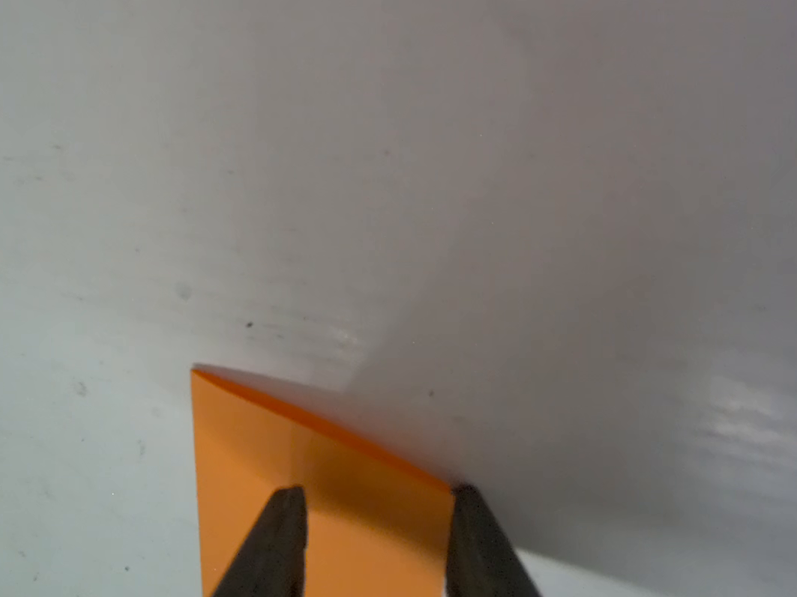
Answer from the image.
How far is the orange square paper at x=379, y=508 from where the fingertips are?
~0.4 centimeters

